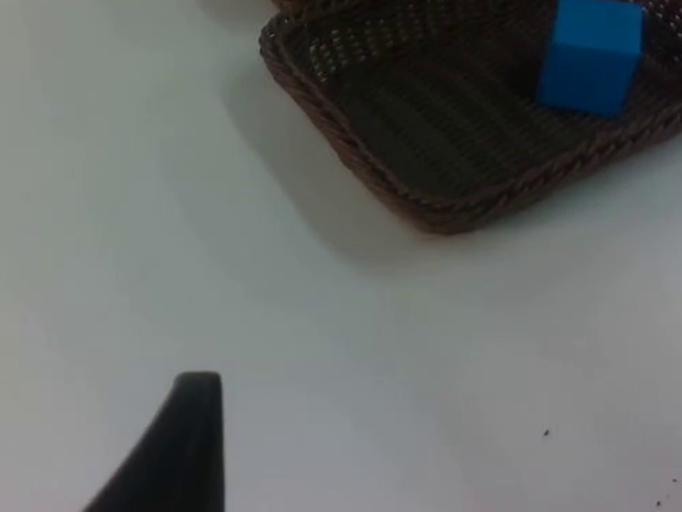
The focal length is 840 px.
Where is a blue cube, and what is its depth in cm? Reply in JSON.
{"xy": [594, 53], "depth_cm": 50.1}
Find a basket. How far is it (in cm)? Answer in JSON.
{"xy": [413, 64], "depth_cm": 57.1}
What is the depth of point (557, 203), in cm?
50.9
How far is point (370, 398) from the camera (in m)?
0.43
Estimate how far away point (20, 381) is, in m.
0.44
